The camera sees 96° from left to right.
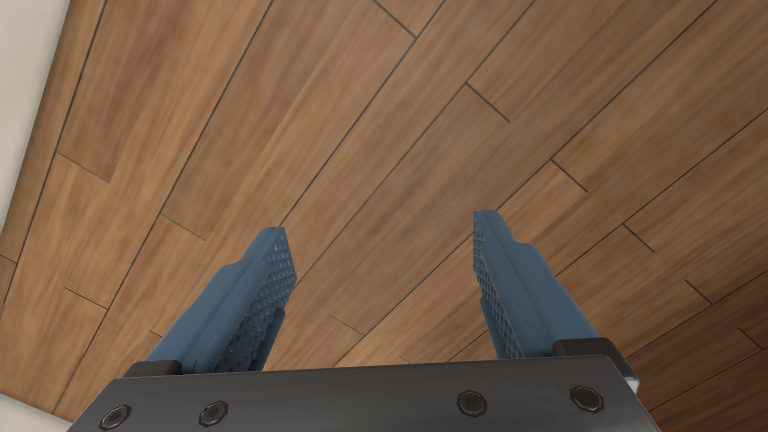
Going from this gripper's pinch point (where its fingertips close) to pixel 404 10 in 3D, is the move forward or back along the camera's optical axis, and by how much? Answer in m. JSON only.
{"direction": "forward", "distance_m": 0.560}

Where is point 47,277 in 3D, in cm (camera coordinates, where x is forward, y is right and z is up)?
(106.8, -103.4, -18.9)

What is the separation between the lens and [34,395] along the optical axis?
133.0 cm

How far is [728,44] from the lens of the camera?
28.19 inches

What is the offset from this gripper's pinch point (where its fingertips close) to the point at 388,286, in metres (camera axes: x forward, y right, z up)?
(0.876, 0.015, -0.195)

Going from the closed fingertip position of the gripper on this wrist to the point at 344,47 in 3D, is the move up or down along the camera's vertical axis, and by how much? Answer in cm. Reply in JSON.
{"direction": "up", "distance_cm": 37.6}

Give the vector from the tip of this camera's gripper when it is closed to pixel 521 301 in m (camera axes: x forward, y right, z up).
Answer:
(-0.062, 0.038, -0.009)

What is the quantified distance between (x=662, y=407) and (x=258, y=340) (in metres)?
1.620

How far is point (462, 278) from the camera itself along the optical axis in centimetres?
100.5

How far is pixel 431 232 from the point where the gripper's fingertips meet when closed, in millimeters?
800

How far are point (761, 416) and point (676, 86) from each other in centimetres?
127.8

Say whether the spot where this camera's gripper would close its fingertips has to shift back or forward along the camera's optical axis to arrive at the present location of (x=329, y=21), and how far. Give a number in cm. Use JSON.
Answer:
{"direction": "forward", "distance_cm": 57.5}

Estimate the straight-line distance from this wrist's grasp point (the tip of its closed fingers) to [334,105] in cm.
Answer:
71.3

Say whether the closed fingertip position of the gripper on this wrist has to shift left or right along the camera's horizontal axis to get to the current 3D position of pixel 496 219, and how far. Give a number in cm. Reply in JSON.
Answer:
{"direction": "right", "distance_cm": 4.5}

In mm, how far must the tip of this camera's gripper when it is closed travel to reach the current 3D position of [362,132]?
710

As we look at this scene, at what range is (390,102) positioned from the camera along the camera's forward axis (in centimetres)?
79.5

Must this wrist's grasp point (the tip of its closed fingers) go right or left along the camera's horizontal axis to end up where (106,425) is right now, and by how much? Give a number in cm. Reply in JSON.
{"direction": "left", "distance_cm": 4.5}

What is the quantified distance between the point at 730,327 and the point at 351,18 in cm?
137.4

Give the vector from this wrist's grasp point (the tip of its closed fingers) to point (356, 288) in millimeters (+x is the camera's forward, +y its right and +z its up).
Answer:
(884, -80, -203)

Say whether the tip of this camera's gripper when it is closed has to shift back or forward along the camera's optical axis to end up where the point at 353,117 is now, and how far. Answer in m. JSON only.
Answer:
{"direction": "forward", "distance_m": 0.661}
